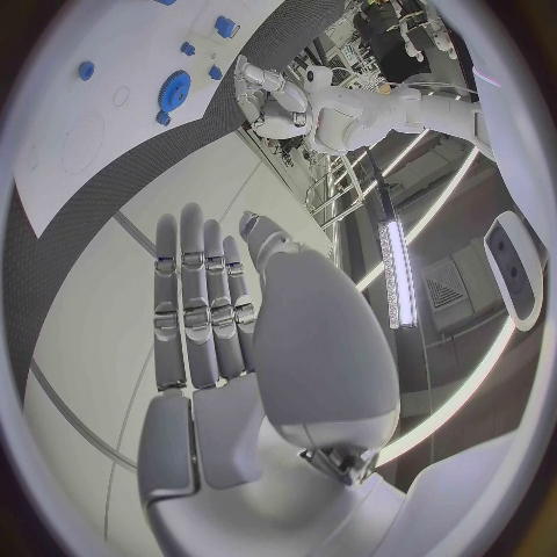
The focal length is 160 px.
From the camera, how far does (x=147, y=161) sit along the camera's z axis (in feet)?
0.811

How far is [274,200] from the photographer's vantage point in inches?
53.76

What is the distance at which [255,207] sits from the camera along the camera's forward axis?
1.339 m

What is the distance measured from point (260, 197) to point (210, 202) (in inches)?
17.32

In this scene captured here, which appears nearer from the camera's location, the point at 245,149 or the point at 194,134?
the point at 194,134

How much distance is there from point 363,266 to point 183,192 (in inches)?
101.56

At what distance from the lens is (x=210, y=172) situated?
1093mm

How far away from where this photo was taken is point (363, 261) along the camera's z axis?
238.2cm

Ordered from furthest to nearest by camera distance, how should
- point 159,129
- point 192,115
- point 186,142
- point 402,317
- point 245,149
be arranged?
point 245,149
point 402,317
point 186,142
point 192,115
point 159,129

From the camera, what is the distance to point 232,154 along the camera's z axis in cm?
115.2

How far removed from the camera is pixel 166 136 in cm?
24.5

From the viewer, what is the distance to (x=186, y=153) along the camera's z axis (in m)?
0.400

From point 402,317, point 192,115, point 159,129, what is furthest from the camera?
point 402,317

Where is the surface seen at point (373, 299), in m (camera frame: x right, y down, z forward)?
(1.568, 0.264, 2.181)

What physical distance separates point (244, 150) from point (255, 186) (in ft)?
0.935

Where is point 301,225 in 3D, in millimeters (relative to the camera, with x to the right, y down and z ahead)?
(261, -404, 1439)

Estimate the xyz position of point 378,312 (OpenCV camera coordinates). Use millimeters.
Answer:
(1586, 406, 2038)

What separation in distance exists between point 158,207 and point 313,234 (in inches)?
52.21

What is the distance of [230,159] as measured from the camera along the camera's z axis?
1156mm

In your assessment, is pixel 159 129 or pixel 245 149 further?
pixel 245 149

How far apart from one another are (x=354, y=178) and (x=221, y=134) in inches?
49.23

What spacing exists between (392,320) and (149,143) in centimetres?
82.5

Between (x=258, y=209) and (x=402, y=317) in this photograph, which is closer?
(x=402, y=317)
